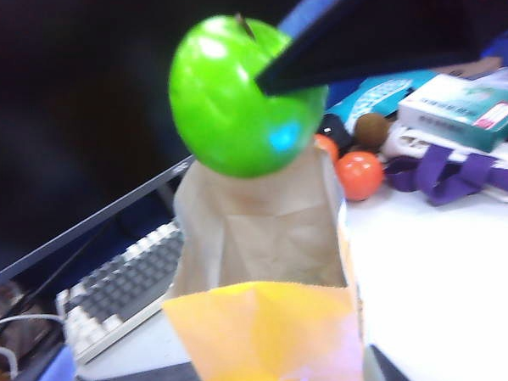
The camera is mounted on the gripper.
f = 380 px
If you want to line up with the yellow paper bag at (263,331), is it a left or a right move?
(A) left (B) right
(B)
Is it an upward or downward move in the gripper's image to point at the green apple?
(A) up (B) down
(A)
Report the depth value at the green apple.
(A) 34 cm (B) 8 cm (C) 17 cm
(C)
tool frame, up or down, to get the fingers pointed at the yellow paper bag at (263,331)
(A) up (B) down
(B)
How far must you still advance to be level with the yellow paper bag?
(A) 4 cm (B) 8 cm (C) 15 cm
(B)
